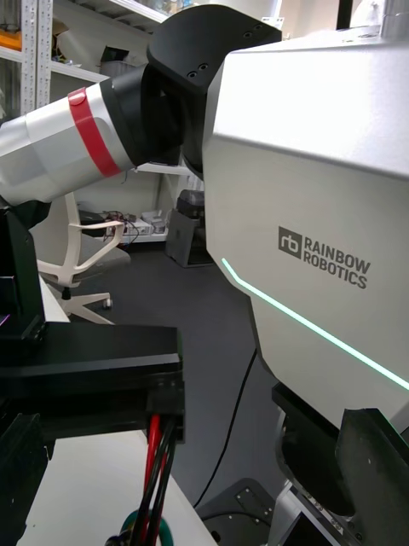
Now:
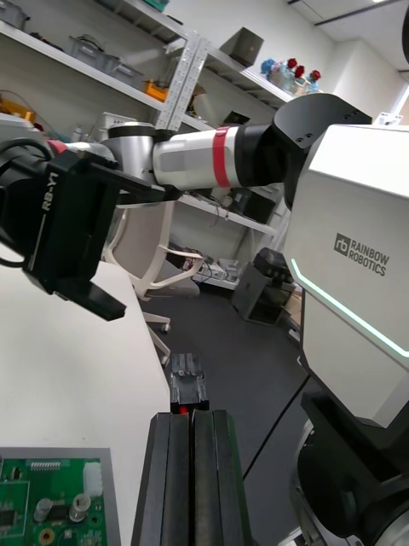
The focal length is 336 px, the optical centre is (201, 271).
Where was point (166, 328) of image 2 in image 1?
[108, 304]
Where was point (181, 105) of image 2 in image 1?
[43, 50]
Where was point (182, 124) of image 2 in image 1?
[53, 73]
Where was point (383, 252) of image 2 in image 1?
[359, 256]
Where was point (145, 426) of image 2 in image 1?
[107, 469]
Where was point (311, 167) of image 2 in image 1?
[216, 129]
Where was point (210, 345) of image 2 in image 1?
[158, 306]
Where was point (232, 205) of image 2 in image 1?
hidden
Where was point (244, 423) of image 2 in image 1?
[213, 370]
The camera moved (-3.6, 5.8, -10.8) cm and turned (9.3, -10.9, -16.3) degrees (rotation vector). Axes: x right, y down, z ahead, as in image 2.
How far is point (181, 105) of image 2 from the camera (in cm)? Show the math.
Same point in image 1: (43, 50)
Lens distortion: small
Without the rotation = (43, 50) rotated by (-9.3, 10.9, 16.3) degrees = (176, 108)
Disparity in x = 176 - 181 = -5 px, too small to triangulate
Depth ≈ 272.9 cm
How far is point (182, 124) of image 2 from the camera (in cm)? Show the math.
Same point in image 1: (53, 73)
Lens distortion: small
Without the rotation = (53, 73) rotated by (-9.3, 10.9, 16.3) degrees = (178, 127)
Disparity in x = 178 - 182 = -4 px, too small to triangulate
Depth ≈ 298.6 cm
